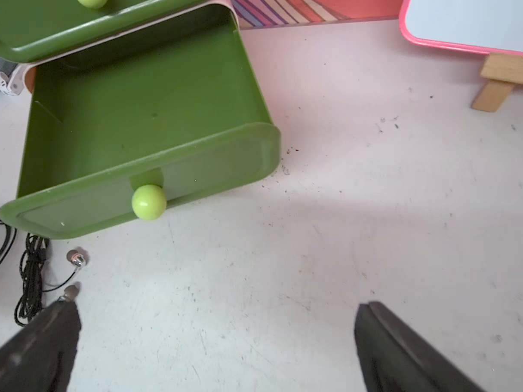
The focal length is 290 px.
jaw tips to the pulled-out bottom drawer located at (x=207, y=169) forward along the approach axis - 4.8 inches
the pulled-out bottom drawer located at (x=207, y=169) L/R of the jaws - left
